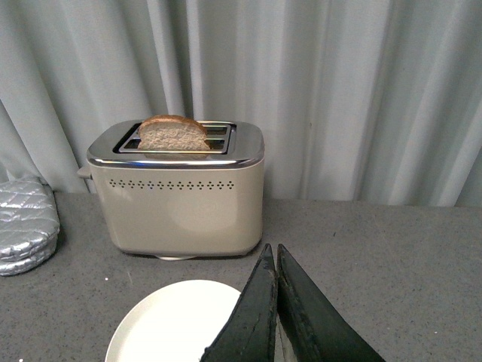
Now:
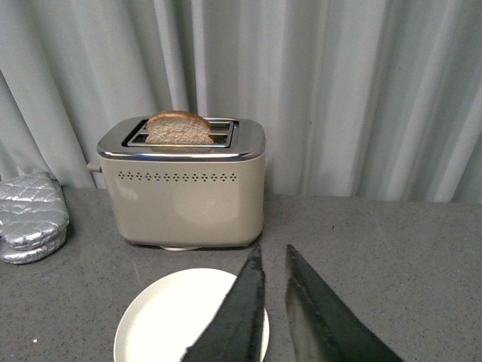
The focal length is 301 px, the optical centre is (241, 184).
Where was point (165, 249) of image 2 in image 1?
[160, 258]
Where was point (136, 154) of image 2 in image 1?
[128, 161]
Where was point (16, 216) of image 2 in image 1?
[4, 223]
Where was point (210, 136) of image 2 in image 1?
[206, 142]
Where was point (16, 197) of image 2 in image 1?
[5, 204]
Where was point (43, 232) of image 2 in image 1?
[31, 242]
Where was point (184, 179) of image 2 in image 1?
[179, 187]
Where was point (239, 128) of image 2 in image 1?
[237, 132]
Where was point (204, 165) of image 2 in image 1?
[200, 173]
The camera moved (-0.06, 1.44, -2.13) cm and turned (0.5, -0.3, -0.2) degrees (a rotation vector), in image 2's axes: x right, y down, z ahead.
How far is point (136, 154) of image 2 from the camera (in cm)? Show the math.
Match in image 1: (128, 161)
Lens distortion: small
With the camera's turn undone = (128, 161) rotated by (-0.5, 0.3, 0.2) degrees = (130, 163)
Parallax in y = 163 − 154 = 9 px, too small to triangulate
Depth by eye ≈ 41.3 cm
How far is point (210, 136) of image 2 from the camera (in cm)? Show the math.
Match in image 1: (206, 142)
Lens distortion: small
With the camera's turn undone = (206, 142) rotated by (-0.5, 0.3, 0.2) degrees = (208, 145)
Parallax in y = 145 − 136 = 9 px, too small to triangulate
Depth by eye ≈ 44.1 cm
